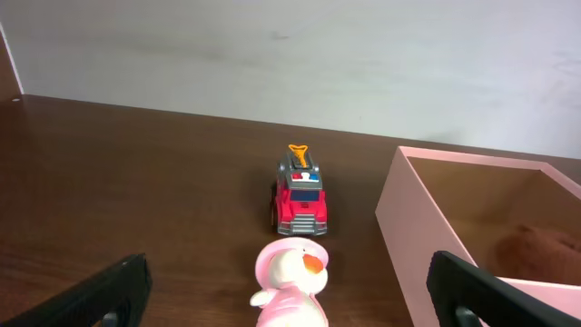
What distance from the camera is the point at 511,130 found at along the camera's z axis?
0.622 m

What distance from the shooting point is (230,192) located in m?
0.406

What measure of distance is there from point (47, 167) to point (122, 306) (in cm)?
44.2

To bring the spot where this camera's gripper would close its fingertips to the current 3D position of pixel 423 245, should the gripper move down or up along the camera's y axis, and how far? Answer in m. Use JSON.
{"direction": "down", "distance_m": 0.040}

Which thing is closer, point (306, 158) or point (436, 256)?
point (436, 256)

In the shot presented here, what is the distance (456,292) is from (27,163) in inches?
21.17

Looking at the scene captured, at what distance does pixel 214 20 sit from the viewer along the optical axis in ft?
1.757

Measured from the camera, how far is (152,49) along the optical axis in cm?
56.5

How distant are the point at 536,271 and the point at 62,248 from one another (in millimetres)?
487

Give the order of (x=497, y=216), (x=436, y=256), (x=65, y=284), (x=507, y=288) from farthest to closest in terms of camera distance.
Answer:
(x=497, y=216) → (x=65, y=284) → (x=436, y=256) → (x=507, y=288)

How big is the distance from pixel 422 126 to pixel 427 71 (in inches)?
4.60

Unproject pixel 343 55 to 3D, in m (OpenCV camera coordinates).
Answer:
(0.100, -0.206, 0.558)

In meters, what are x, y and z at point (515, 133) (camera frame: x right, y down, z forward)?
(0.480, -0.065, 0.625)

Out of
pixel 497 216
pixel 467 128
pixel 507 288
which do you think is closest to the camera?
pixel 507 288

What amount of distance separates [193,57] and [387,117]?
408mm

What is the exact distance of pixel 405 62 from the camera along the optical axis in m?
0.559

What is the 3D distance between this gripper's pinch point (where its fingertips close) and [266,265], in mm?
174

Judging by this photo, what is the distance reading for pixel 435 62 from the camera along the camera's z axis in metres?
0.557

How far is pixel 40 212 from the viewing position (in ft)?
1.100

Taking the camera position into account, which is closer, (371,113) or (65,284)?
(65,284)

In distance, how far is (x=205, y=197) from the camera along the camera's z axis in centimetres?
39.0

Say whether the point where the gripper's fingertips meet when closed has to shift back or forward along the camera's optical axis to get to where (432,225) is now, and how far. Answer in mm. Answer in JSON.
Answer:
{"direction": "forward", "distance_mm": 159}

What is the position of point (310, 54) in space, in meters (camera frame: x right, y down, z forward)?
(0.038, -0.208, 0.559)

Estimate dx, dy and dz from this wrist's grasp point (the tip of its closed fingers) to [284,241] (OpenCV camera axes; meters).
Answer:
(-0.005, 0.037, 0.176)

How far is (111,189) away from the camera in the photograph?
0.384 m

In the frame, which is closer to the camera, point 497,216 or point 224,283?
point 224,283

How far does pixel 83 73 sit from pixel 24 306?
1.660ft
